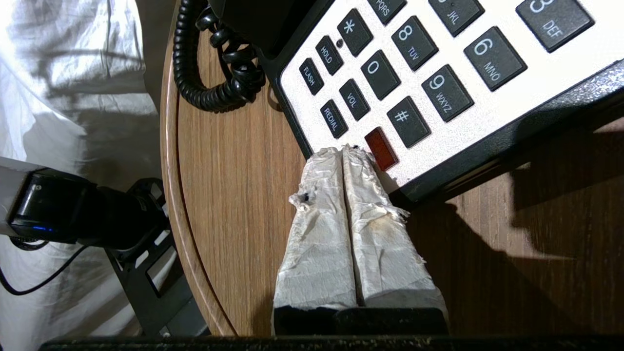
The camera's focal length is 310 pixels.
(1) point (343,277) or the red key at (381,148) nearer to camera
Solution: point (343,277)
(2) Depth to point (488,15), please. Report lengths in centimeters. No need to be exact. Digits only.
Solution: 9
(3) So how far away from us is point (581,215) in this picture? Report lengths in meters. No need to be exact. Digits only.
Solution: 0.11
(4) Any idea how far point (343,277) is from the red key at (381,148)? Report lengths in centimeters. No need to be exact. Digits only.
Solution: 6
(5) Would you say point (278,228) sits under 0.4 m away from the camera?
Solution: yes
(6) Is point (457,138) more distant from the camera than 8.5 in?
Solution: no
